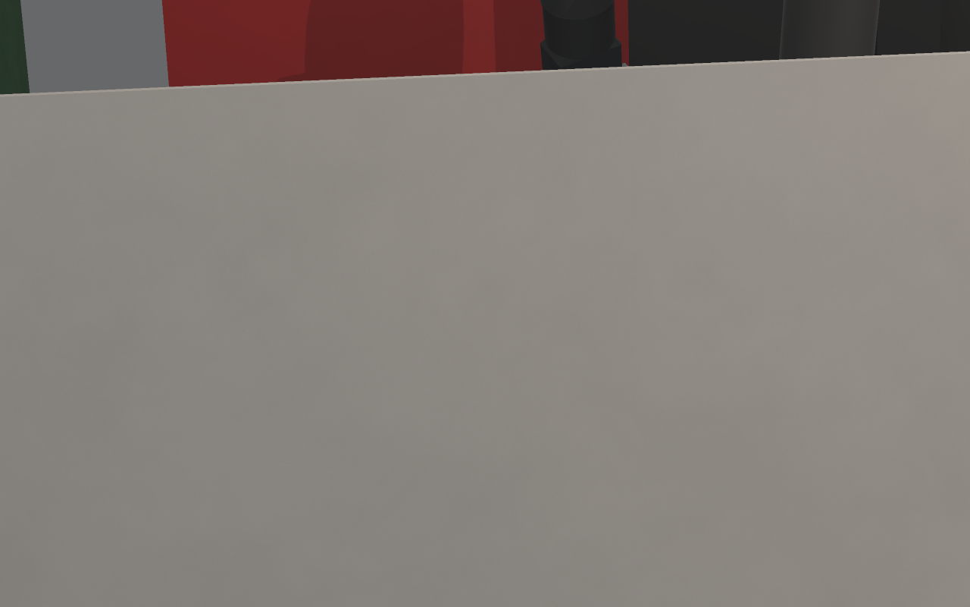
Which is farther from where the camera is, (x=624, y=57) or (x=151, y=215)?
(x=624, y=57)

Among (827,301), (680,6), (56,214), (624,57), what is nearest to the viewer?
(56,214)

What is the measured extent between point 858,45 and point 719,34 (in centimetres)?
33.4

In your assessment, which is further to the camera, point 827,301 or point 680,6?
point 680,6

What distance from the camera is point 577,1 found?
1.272 metres

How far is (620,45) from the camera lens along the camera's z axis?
1342 millimetres

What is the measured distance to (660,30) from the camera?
4.623ft

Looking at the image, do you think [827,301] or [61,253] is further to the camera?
[827,301]

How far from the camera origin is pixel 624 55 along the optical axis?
163.8 cm

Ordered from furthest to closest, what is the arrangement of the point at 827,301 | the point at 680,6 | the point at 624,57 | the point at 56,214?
1. the point at 624,57
2. the point at 680,6
3. the point at 827,301
4. the point at 56,214

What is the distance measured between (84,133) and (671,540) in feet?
0.987

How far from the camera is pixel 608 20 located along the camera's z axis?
4.284 ft

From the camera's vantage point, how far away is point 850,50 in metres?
1.071

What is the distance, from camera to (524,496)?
2.059 feet

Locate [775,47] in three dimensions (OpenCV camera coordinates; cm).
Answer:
(27.5, -24.2, 138.4)

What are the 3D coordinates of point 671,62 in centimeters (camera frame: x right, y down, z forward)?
(18.1, -23.3, 141.2)

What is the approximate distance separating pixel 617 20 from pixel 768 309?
105.6 centimetres

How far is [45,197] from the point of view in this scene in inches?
22.89

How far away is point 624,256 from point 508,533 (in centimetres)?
12.9

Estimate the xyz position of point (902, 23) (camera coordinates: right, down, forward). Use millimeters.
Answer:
(379, -253, 1326)

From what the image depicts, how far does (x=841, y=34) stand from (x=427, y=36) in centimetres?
64.1

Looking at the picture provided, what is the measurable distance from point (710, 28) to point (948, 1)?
217mm

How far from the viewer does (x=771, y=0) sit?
1377 mm
